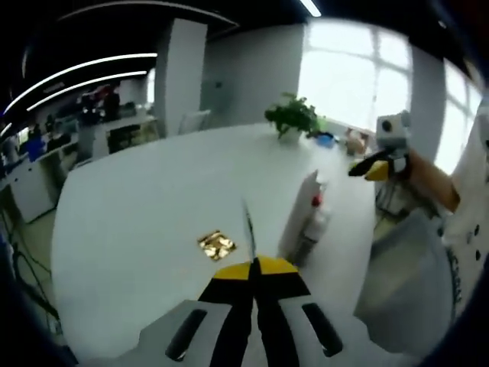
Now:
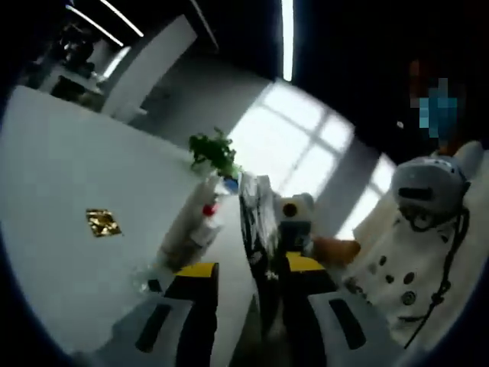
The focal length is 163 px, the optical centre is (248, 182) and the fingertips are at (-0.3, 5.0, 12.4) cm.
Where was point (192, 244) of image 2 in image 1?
[307, 240]
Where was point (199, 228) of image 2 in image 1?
[310, 223]
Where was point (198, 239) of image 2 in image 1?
[311, 234]
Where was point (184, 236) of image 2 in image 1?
[298, 234]
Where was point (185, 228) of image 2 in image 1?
[297, 229]
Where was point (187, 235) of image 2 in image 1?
[301, 232]
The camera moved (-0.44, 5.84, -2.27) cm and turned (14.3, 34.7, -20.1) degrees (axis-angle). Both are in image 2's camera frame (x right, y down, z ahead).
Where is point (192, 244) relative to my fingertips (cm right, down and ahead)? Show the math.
Same point in image 1: (307, 240)
Lens distortion: small
Corrected for the turn = (307, 240) rotated by (-14.3, -34.7, 20.1) degrees = (172, 294)
Parallax in y = 294 - 244 = 50 px
Pixels from centre = 294 - 182 = 112 px
Depth = (focal length * move down - pixels from centre * move ahead) / parallax = (163 * 5.84 - 112 * (-2.27)) / 50 = (951.92 - (-254.24)) / 50 = 1206.16 / 50 = 24.1 cm
Right of the camera ≈ -9.0 cm
Down from the camera ≈ 10.1 cm
Offset = (right, down, depth) - fingertips = (-9.0, 10.1, 24.1) - (-0.3, 5.0, 12.4) = (-8.7, 5.1, 11.7) cm
Between the fingers? no
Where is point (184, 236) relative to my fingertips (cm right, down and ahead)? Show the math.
Same point in image 1: (298, 234)
Lens distortion: small
Corrected for the turn = (298, 234) rotated by (-14.3, -34.7, 20.1) degrees = (164, 285)
Parallax in y = 285 - 236 = 49 px
Pixels from centre = 285 - 182 = 103 px
Depth = (focal length * move down - pixels from centre * move ahead) / parallax = (163 * 5.84 - 103 * (-2.27)) / 49 = (951.92 - (-233.81)) / 49 = 1185.73 / 49 = 24.2 cm
Right of the camera ≈ -10.5 cm
Down from the camera ≈ 8.9 cm
Offset = (right, down, depth) - fingertips = (-10.5, 8.9, 24.2) - (-0.3, 5.0, 12.4) = (-10.2, 3.9, 11.8) cm
Between the fingers? no
